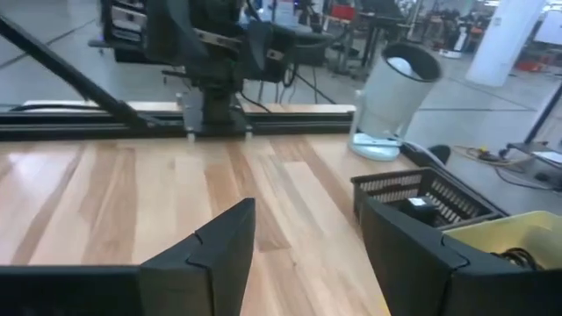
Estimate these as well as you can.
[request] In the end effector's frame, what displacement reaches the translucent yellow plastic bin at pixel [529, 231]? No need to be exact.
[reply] About 300 millimeters to the right, 154 millimeters down and 207 millimeters forward.
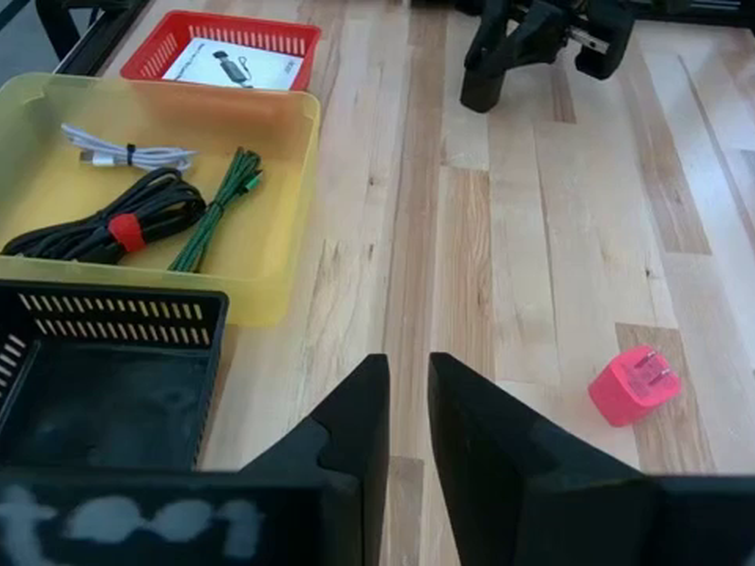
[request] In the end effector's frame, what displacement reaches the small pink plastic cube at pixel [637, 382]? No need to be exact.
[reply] About 149 millimeters to the right, 99 millimeters down and 165 millimeters forward.
